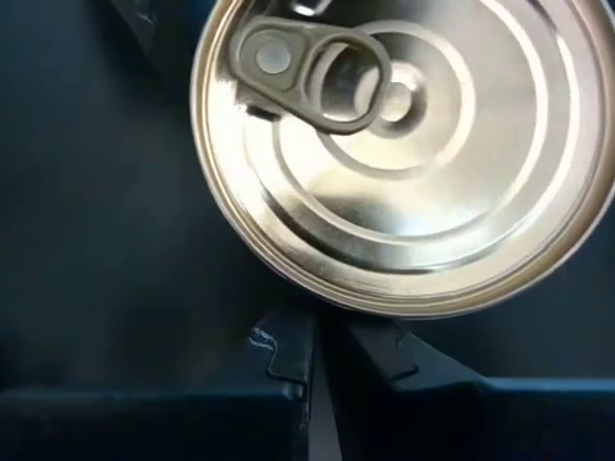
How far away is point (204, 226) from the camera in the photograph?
0.411 ft

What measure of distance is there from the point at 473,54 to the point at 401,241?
45 mm

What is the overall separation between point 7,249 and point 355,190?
0.346 ft

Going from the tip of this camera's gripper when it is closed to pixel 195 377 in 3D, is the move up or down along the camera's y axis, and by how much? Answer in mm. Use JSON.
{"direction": "down", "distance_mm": 25}

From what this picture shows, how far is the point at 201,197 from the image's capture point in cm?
12.5

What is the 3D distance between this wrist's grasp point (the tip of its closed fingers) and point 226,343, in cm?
3.6

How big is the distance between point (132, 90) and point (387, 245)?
0.09 metres

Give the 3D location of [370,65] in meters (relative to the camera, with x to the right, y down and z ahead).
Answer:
(0.014, -0.035, 0.091)

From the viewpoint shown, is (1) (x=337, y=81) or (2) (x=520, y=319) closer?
(1) (x=337, y=81)

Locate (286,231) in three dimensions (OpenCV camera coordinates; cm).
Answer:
(-0.5, 0.0, 8.9)

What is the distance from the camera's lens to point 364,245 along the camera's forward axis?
0.09 m

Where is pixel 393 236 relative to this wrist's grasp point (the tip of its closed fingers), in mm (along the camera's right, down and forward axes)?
(14, -17, -17)

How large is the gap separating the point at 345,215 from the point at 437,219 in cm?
2.0

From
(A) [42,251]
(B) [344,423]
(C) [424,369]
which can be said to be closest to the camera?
(C) [424,369]

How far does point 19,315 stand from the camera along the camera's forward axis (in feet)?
0.39

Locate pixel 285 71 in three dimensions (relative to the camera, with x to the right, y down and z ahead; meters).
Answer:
(-0.005, -0.033, 0.086)

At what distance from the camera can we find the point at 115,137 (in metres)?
0.12

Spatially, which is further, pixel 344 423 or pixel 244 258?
pixel 244 258

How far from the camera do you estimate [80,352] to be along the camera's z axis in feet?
0.40

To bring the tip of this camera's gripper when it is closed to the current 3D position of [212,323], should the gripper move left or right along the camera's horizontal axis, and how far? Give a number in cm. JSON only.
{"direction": "left", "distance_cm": 3.3}

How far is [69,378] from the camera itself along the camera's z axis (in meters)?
0.12

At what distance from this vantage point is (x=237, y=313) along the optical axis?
126mm

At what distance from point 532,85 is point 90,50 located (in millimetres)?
122

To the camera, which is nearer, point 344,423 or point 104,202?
point 344,423

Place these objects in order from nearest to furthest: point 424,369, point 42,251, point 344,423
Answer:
point 424,369, point 344,423, point 42,251

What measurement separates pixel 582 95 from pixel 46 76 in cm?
14.2

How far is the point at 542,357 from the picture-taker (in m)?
0.13
